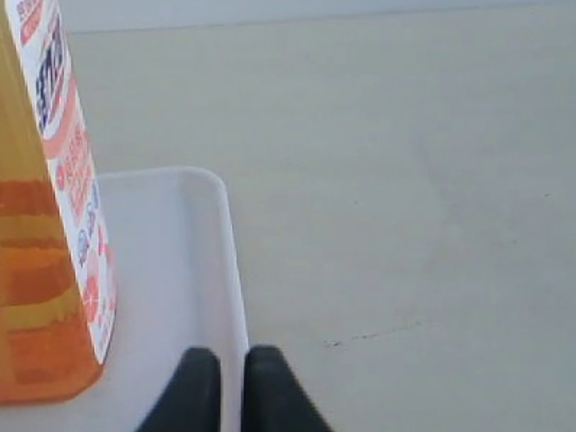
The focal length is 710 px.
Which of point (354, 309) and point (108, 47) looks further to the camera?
point (108, 47)

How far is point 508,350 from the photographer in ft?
1.17

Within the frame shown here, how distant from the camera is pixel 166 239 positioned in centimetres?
42.1

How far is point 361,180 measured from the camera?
1.547 feet

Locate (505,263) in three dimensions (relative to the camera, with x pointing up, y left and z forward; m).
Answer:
(-0.026, -0.119, 0.405)

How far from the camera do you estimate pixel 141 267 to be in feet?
1.32

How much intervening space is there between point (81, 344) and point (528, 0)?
0.57m

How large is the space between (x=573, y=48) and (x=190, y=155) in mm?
345

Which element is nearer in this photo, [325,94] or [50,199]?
[50,199]

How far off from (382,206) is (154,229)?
0.463 feet

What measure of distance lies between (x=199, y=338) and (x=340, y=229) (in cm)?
11.6

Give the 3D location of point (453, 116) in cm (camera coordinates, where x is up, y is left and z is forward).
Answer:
(7.3, -12.1, 53.4)

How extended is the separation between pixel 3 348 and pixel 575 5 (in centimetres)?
61.2

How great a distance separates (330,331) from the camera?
0.36 meters

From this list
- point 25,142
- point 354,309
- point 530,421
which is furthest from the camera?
point 354,309

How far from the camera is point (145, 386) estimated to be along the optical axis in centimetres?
33.5

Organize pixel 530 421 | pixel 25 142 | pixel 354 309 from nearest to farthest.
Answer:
1. pixel 25 142
2. pixel 530 421
3. pixel 354 309

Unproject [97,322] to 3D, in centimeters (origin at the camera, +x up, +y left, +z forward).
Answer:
(-5.0, 8.9, 33.2)

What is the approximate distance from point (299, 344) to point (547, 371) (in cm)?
11.5

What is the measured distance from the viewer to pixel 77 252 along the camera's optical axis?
0.30 m

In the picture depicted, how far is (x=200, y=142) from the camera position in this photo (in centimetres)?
51.2

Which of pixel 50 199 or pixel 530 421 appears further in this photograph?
pixel 530 421

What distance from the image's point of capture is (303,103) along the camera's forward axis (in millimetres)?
555
